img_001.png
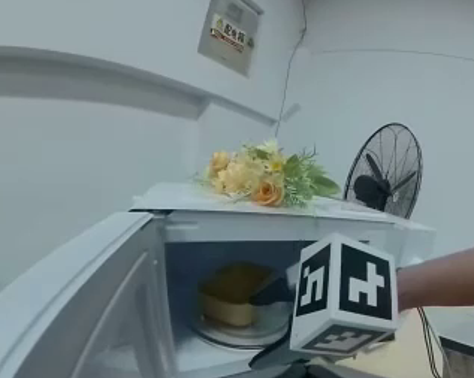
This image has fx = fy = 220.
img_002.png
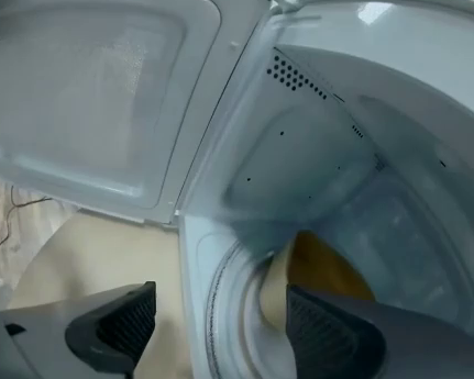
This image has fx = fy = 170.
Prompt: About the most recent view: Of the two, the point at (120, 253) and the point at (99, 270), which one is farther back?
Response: the point at (120, 253)

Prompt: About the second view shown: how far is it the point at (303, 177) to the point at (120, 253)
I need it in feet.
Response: around 0.8 ft

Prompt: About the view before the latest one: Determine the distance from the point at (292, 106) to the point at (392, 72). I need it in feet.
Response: around 2.7 ft

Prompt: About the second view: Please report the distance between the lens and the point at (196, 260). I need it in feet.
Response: around 0.5 ft

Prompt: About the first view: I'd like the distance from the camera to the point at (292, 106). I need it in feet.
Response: around 6.3 ft

